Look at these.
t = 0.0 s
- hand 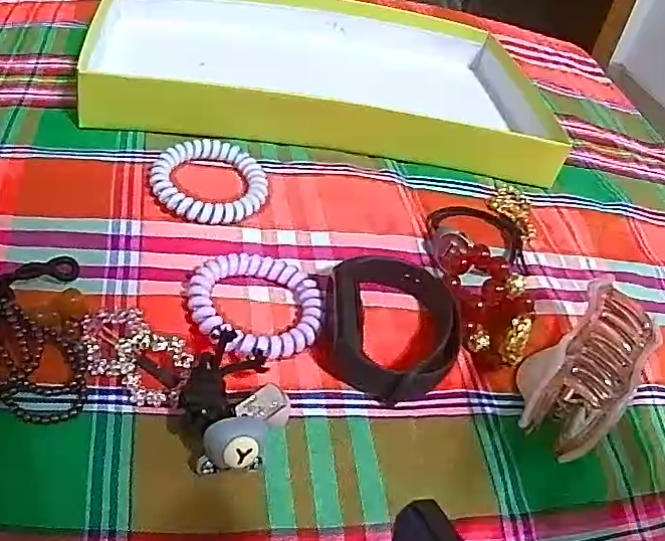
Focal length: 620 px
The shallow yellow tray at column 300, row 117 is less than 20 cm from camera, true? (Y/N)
N
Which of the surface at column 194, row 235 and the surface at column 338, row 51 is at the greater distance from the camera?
the surface at column 338, row 51
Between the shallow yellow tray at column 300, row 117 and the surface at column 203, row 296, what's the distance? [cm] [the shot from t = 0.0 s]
~12.6 cm
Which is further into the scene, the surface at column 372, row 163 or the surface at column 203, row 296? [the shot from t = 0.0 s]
the surface at column 372, row 163
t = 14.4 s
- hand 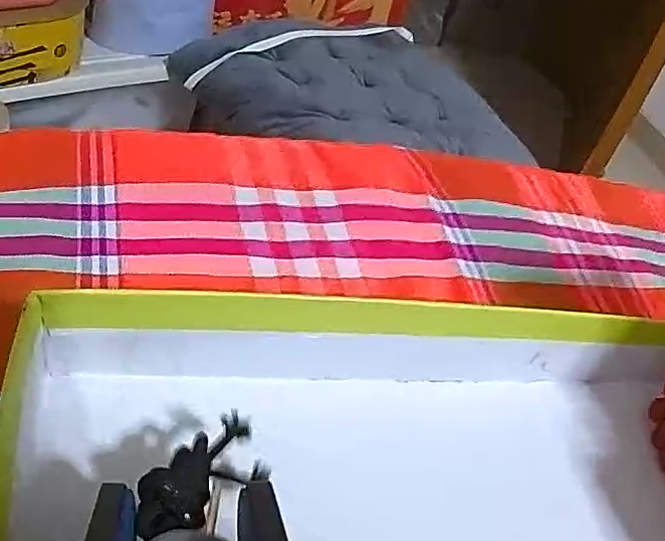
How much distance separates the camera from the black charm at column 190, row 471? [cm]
~12.2 cm
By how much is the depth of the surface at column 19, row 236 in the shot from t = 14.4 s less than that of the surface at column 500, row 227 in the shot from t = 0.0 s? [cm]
13.7 cm
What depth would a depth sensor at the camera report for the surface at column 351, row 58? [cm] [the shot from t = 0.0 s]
~41.9 cm
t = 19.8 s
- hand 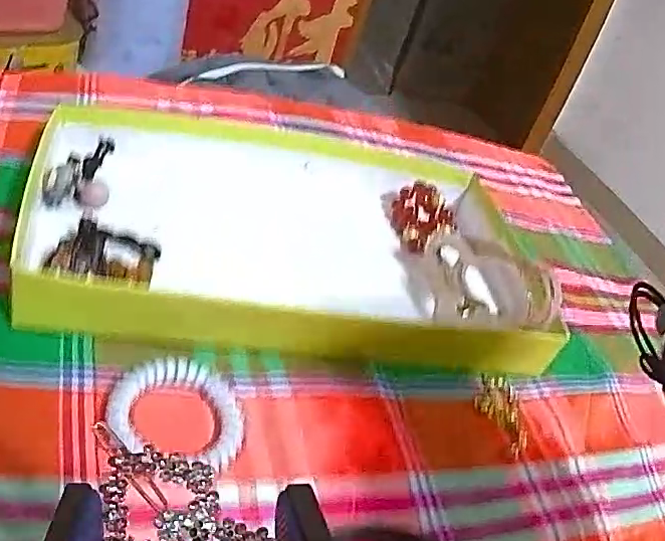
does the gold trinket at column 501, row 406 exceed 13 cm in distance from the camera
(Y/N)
Y
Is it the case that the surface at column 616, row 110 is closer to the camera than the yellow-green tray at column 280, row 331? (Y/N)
N
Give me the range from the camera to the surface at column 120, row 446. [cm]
~20.9 cm
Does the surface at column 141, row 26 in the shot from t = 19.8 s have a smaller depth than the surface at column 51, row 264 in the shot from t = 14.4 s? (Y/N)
N
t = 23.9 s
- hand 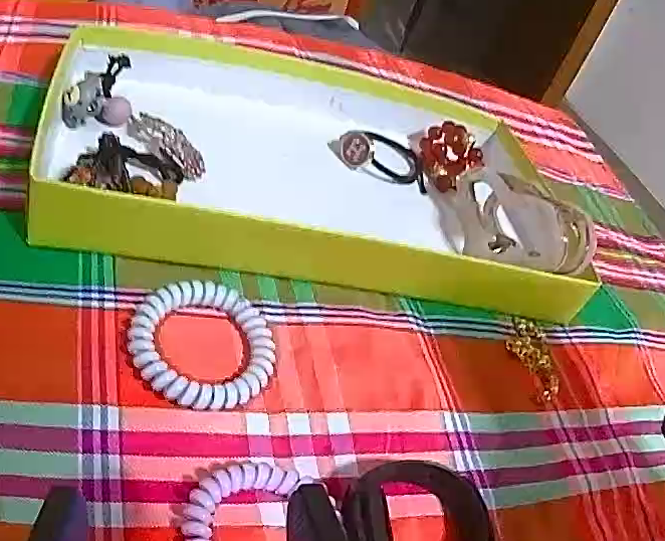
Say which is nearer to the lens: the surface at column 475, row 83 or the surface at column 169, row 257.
the surface at column 169, row 257
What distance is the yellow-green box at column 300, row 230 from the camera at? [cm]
~24.4 cm
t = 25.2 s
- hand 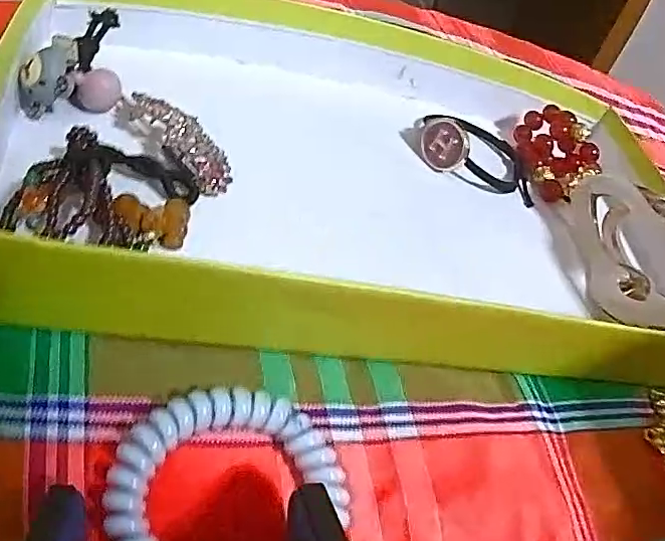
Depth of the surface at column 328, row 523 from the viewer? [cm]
~9.9 cm
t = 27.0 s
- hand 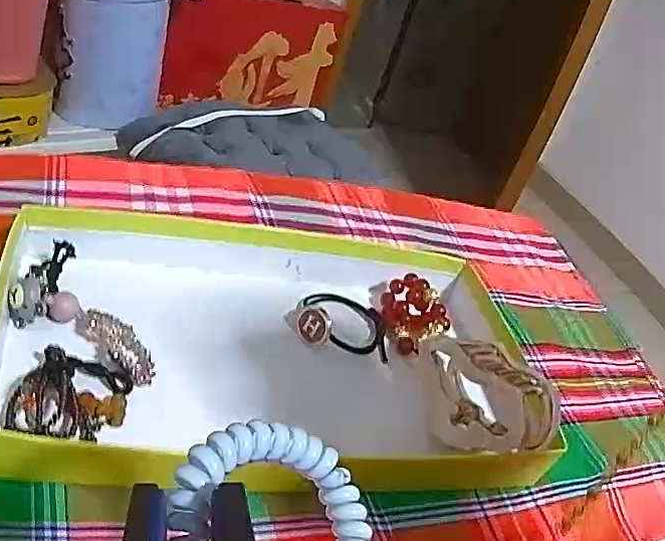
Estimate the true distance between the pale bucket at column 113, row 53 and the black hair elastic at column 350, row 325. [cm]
~78.4 cm
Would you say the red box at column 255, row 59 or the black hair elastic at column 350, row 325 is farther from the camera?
the red box
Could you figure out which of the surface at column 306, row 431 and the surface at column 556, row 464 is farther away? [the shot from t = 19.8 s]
the surface at column 556, row 464
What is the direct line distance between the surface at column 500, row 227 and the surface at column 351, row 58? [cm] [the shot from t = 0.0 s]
~17.3 cm
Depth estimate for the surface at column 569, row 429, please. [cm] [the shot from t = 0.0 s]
~21.9 cm
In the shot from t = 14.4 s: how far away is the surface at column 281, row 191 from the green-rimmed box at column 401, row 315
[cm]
~8.6 cm
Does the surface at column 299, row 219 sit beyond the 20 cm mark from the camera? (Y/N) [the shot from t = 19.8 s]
Y
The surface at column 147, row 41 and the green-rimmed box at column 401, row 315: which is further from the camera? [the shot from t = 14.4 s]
the surface at column 147, row 41
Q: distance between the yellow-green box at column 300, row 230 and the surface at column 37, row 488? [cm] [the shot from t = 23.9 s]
~13.7 cm
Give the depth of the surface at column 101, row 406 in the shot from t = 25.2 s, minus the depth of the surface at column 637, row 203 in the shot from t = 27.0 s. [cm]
-171.4 cm
